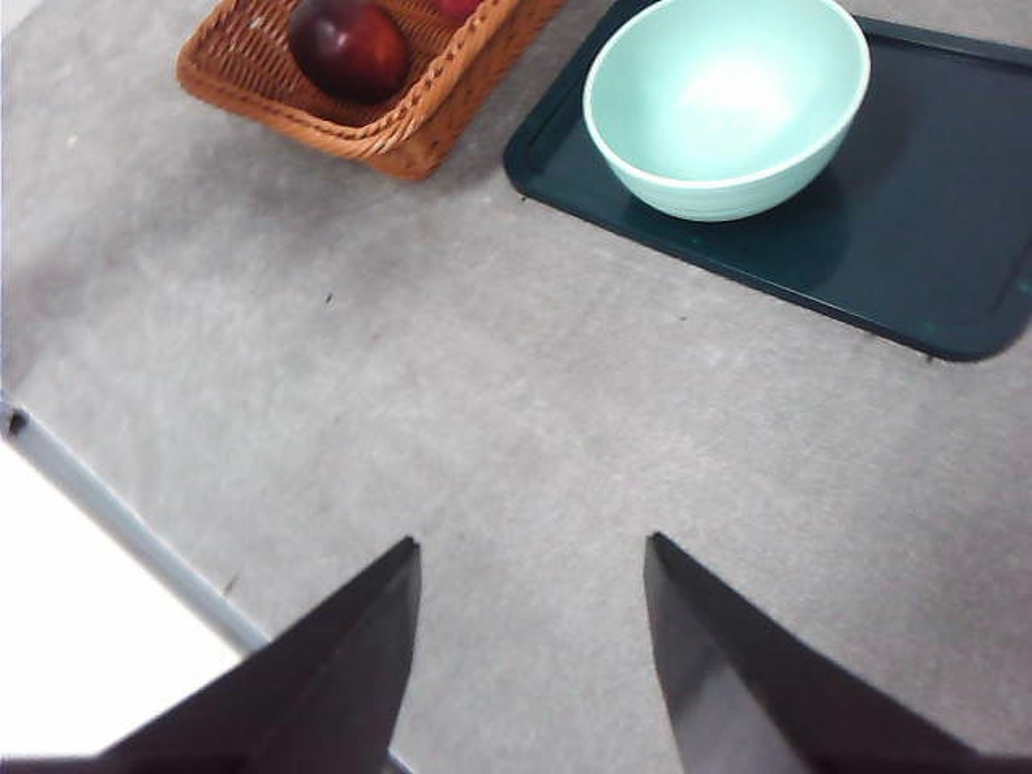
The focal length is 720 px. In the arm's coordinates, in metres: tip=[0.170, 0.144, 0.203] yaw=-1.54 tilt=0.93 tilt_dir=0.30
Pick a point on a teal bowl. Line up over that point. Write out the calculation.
Teal bowl: pixel (721, 104)
Where the gripper would land: (686, 689)
Gap right in the picture ≈ 0.046 m
Gap up in the picture ≈ 0.273 m
Picture right, in the arm's axes = (cos(yaw), sin(yaw)) = (cos(-1.54), sin(-1.54)) = (0.031, -1.000)
Picture up, in the arm's axes = (-sin(yaw), cos(yaw)) = (1.000, 0.031)
Move = gap right × picture right + gap up × picture up = 0.046 × (0.031, -1.000) + 0.273 × (1.000, 0.031) = (0.274, -0.038) m
New position = tip + move = (0.170, 0.144) + (0.274, -0.038) = (0.444, 0.106) m
Length of the move = √(0.274² + (-0.038)²) = 0.277 m
Lined up before the move (within 0.02 m)? 0.277 ≥ 0.02, so no
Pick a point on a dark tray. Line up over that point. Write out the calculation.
Dark tray: pixel (905, 242)
Where the gripper would land: (686, 689)
Gap right in the picture ≈ 0.114 m
Gap up in the picture ≈ 0.180 m
Picture right, in the arm's axes = (cos(yaw), sin(yaw)) = (cos(-1.54), sin(-1.54)) = (0.031, -1.000)
Picture up, in the arm's axes = (-sin(yaw), cos(yaw)) = (1.000, 0.031)
Move = gap right × picture right + gap up × picture up = 0.114 × (0.031, -1.000) + 0.180 × (1.000, 0.031) = (0.184, -0.108) m
New position = tip + move = (0.170, 0.144) + (0.184, -0.108) = (0.354, 0.036) m
Length of the move = √(0.184² + (-0.108)²) = 0.213 m
Lined up before the move (within 0.02 m)? 0.213 ≥ 0.02, so no
